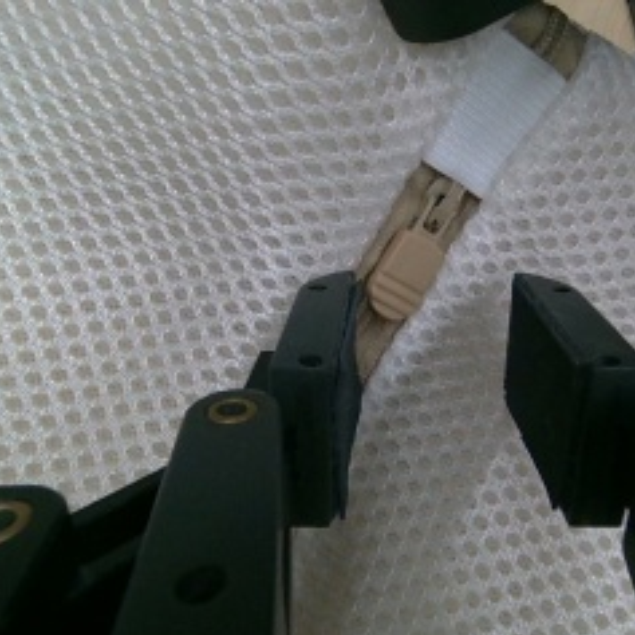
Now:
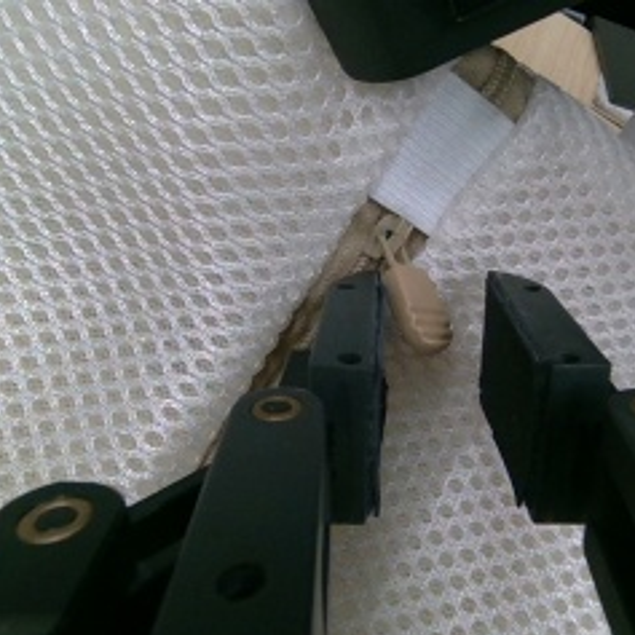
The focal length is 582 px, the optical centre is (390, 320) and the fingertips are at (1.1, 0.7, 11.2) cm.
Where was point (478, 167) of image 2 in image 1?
[531, 126]
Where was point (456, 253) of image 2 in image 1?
[510, 215]
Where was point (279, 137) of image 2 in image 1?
[335, 102]
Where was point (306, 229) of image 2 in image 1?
[360, 193]
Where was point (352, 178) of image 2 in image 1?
[406, 141]
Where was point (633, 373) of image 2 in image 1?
out of view
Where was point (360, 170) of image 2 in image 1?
[413, 132]
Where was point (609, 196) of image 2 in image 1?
out of view
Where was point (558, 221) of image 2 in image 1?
[612, 179]
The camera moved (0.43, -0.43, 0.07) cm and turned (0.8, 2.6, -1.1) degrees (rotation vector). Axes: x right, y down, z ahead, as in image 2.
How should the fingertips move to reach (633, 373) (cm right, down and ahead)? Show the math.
In image 1: out of view, so can't triangulate
Depth by eye ≈ 12.6 cm
Right of the camera = (x − centre x) × depth / focal length = (633 − 390) × 12.6 / 582 = 5.3 cm
Down from the camera = (y − centre y) × depth / focal length = (373 − 320) × 12.6 / 582 = 1.1 cm
Offset = (right, down, depth) − fingertips = (5.3, 1.1, 12.6) − (1.1, 0.7, 11.2) = (4.2, 0.4, 1.4) cm
Between the fingers? maybe
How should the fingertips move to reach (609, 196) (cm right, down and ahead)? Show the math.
In image 1: out of view, so can't triangulate
Depth by eye ≈ 13.4 cm
Right of the camera = (x − centre x) × depth / focal length = (609 − 390) × 13.4 / 582 = 5.0 cm
Down from the camera = (y − centre y) × depth / focal length = (196 − 320) × 13.4 / 582 = -2.9 cm
Offset = (right, down, depth) − fingertips = (5.0, -2.9, 13.4) − (1.1, 0.7, 11.2) = (3.9, -3.6, 2.2) cm
Between the fingers? no
